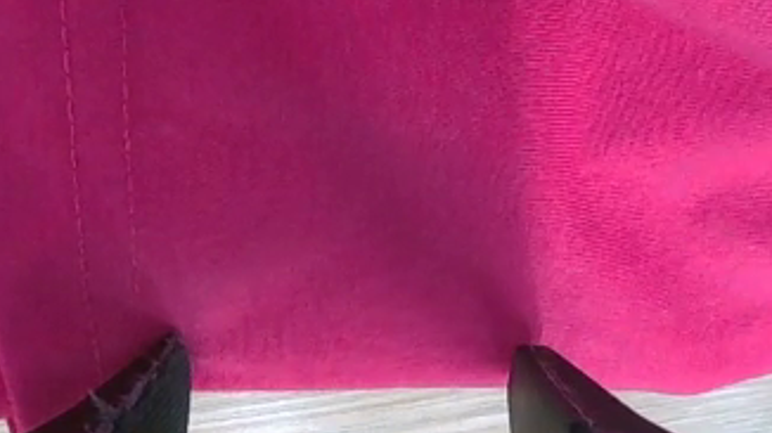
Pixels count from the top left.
**left or right for the red t-shirt near (519,24)
a: left
b: right**
b

**how far ahead of the gripper tips is the red t-shirt near (519,24) along its axis
a: 5.1 cm
b: 10.4 cm
c: 2.5 cm**
c

